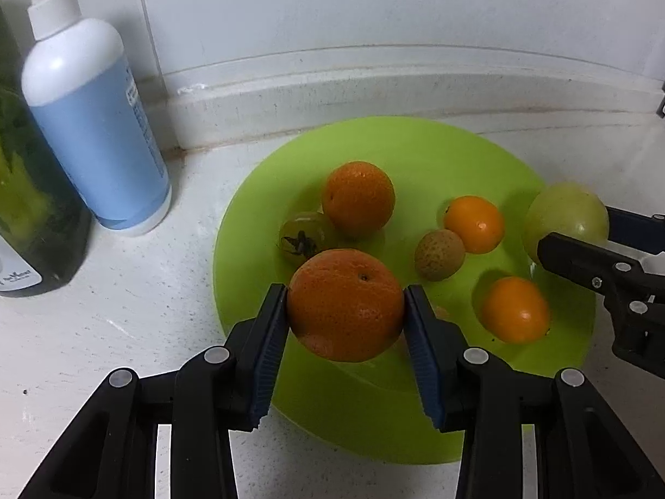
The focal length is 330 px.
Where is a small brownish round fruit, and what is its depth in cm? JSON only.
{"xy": [439, 255], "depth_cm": 16.2}
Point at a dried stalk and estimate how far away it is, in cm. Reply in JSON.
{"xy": [303, 236], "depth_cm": 16.1}
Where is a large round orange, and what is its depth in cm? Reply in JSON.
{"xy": [347, 304], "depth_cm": 10.0}
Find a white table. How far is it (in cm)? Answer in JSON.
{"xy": [121, 318], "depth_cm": 15.3}
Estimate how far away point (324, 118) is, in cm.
25.8
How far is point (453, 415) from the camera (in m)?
0.063
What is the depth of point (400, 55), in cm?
24.6
